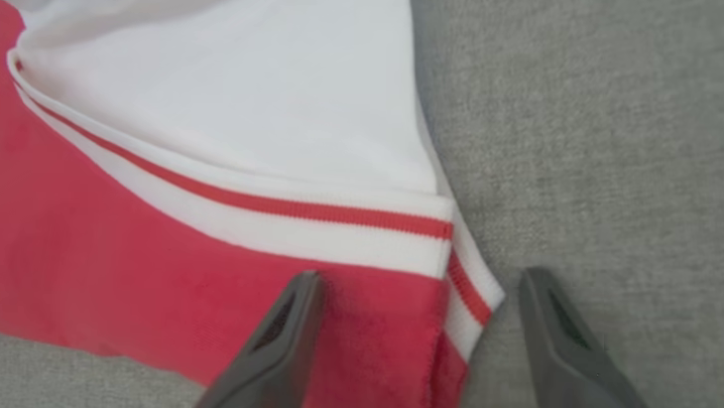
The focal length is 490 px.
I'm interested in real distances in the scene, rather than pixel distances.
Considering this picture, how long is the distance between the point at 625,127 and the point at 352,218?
0.057m

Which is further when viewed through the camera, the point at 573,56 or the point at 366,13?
the point at 366,13

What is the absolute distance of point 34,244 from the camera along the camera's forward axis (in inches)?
6.89

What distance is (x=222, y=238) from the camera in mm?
129

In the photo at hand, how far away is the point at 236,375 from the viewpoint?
7.7 cm

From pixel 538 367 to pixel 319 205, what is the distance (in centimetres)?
5.8

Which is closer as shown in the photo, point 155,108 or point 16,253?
point 155,108

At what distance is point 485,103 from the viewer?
10.1 centimetres

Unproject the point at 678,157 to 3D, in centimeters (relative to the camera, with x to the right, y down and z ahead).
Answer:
(5.5, -0.8, 8.0)

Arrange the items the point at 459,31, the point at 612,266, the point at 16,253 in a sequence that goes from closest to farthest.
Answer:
the point at 612,266
the point at 459,31
the point at 16,253

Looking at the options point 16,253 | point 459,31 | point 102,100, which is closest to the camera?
point 459,31

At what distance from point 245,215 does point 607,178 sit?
0.083m

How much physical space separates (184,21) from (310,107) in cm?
5.6

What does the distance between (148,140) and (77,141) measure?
32mm

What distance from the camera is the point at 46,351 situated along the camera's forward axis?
175 mm

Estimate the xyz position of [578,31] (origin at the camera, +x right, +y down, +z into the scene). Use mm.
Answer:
(42, -33, 93)

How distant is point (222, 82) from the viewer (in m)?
0.136

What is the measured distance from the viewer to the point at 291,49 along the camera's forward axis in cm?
12.7

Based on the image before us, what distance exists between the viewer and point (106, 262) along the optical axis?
154mm

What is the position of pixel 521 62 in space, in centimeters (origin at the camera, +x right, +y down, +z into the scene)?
(3.2, -2.9, 9.8)

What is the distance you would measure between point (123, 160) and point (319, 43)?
2.77 inches

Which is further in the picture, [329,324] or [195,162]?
[195,162]

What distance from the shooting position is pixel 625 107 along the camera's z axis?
86 mm
